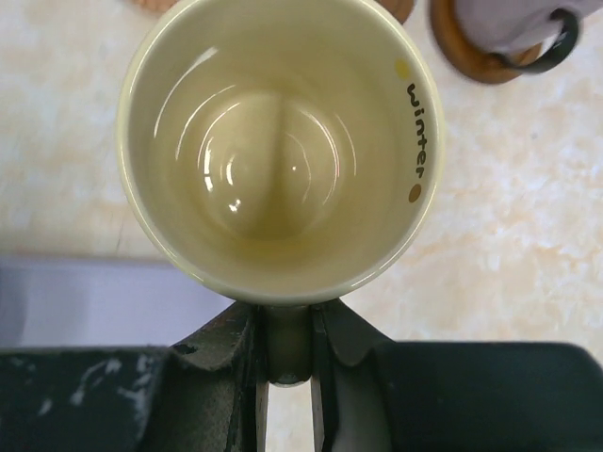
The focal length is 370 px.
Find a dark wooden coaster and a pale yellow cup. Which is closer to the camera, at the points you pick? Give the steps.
Dark wooden coaster: at (480, 66), depth ≈ 30.2 cm
Pale yellow cup: at (359, 200), depth ≈ 13.1 cm
Comparison: 13.1 < 30.2
Closer to the camera: pale yellow cup
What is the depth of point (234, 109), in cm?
13.6
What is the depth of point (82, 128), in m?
0.236
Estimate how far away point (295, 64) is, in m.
0.125
